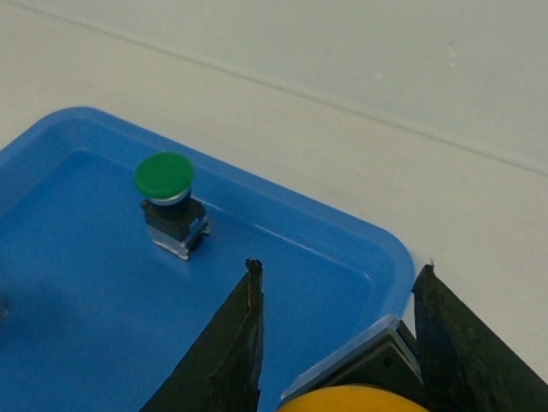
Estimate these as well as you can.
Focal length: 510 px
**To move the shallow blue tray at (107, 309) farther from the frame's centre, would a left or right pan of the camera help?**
right

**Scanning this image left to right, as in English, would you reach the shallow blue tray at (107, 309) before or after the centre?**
before

